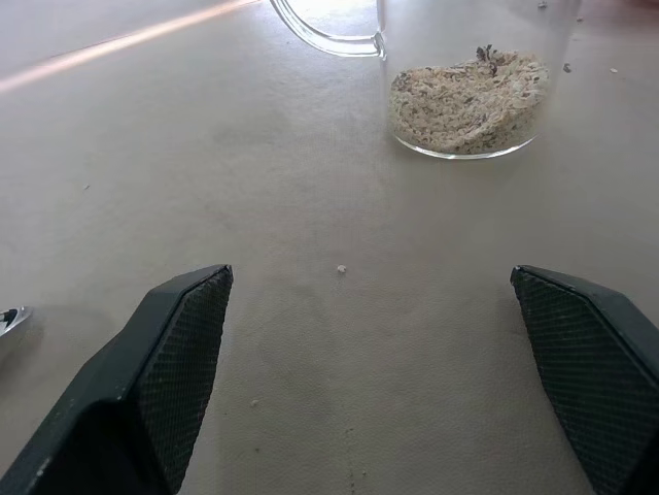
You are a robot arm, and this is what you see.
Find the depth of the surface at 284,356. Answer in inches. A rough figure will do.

4 inches.

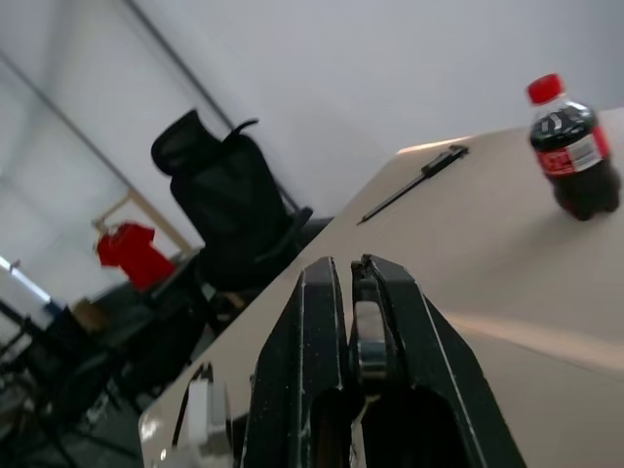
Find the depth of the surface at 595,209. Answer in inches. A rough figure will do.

15 inches.

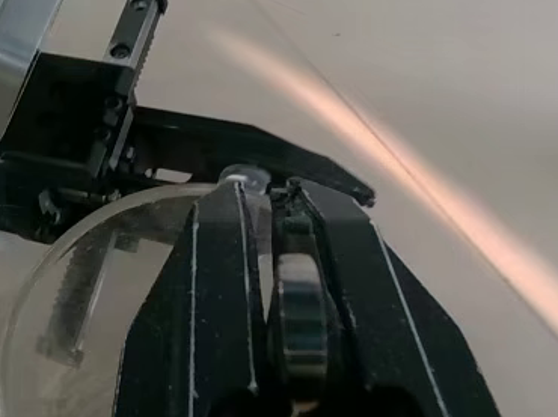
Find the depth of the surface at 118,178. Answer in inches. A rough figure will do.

6 inches.

